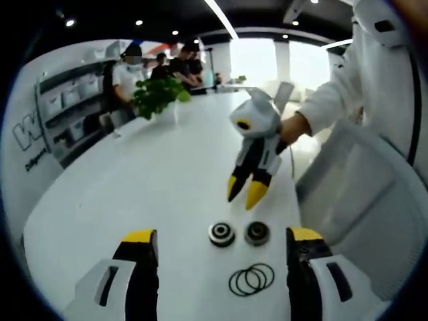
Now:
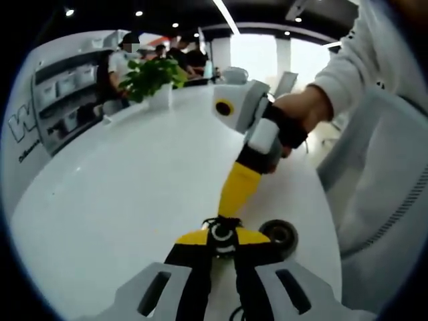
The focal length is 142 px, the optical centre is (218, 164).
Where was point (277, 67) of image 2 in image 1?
[276, 70]
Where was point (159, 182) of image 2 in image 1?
[179, 197]
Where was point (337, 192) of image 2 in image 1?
[309, 202]
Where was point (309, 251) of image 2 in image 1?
[279, 242]
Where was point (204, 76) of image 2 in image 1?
[206, 85]
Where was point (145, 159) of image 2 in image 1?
[164, 177]
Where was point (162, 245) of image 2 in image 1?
[186, 238]
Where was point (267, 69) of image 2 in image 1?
[266, 73]
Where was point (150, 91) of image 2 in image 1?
[158, 109]
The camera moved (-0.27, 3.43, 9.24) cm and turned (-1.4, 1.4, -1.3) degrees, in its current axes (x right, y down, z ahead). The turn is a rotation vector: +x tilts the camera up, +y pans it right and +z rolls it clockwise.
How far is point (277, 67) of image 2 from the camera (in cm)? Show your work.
In image 1: (276, 70)
Lens distortion: too large to triangulate
Depth by eye ≈ 382.7 cm
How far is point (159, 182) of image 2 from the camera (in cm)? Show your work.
In image 1: (179, 197)
Lens distortion: too large to triangulate
Depth by eye ≈ 20.8 cm
